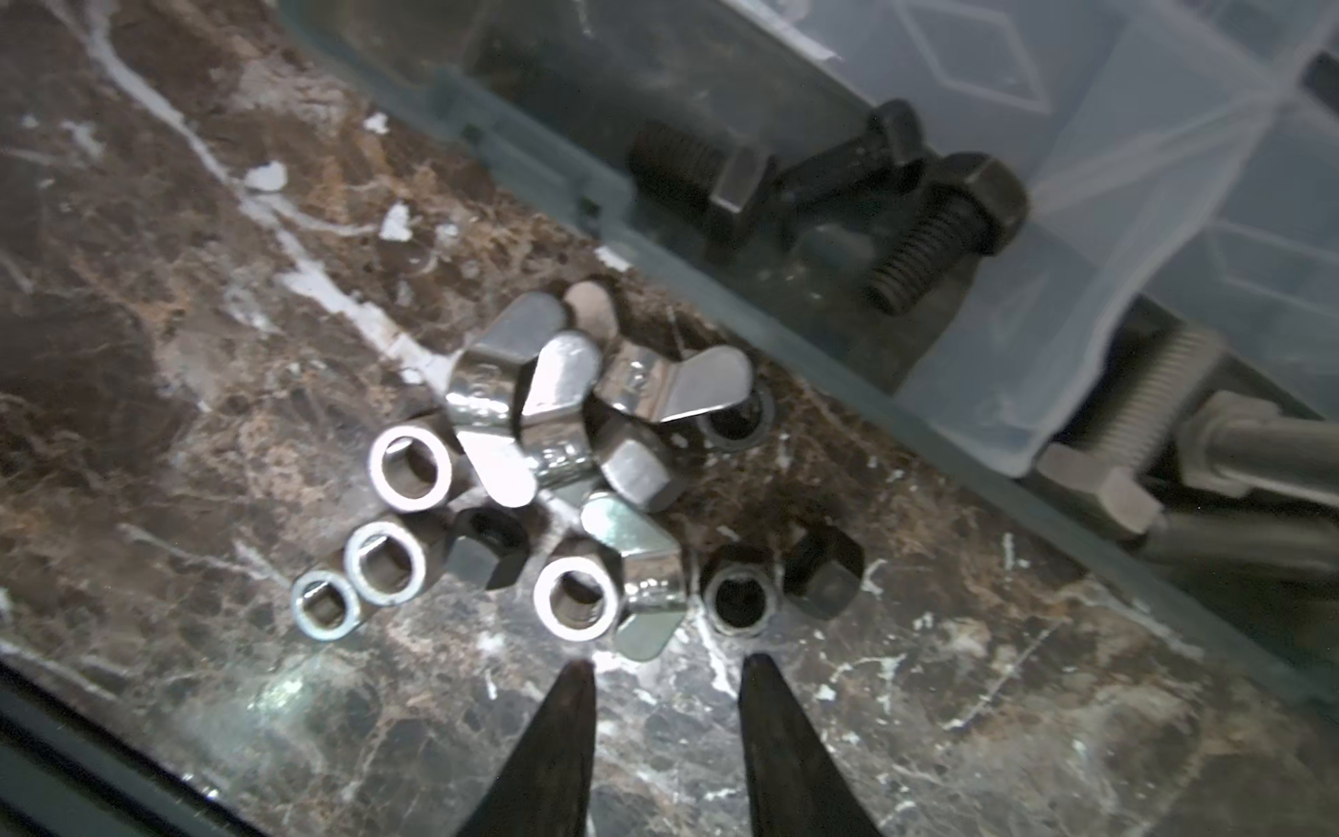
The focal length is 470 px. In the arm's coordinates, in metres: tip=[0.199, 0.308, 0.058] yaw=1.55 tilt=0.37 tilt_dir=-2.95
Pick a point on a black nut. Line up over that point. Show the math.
Black nut: at (490, 542)
Where the gripper would land: (672, 607)
Offset right in the image: about -0.048 m
Offset up in the image: about 0.016 m
Image right, in the arm's axes = (cos(yaw), sin(yaw)) = (cos(1.55), sin(1.55)) = (0.021, 1.000)
Image up, in the arm's axes = (-sin(yaw), cos(yaw)) = (-1.000, 0.021)
Move = offset right * image right + offset up * image up = -0.048 * (0.021, 1.000) + 0.016 * (-1.000, 0.021) = (-0.017, -0.048) m
Target = tip + move = (0.199, 0.308) + (-0.017, -0.048) = (0.182, 0.260) m
Distance to move = sqrt((-0.017)^2 + (-0.048)^2) = 0.051 m
Lined up before moving (within 0.02 m)? 0.051 >= 0.02, so no
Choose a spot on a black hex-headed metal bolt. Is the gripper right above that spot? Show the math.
Black hex-headed metal bolt: at (973, 210)
Where the gripper would land: (672, 607)
Offset right in the image: about 0.068 m
Offset up in the image: about 0.092 m
Image right, in the arm's axes = (cos(yaw), sin(yaw)) = (cos(1.55), sin(1.55)) = (0.021, 1.000)
Image up, in the arm's axes = (-sin(yaw), cos(yaw)) = (-1.000, 0.021)
Move = offset right * image right + offset up * image up = 0.068 * (0.021, 1.000) + 0.092 * (-1.000, 0.021) = (-0.091, 0.070) m
Target = tip + move = (0.199, 0.308) + (-0.091, 0.070) = (0.108, 0.378) m
Distance to move = sqrt((-0.091)^2 + 0.070^2) = 0.115 m
Lined up (within 0.02 m)? 0.115 >= 0.02, so no
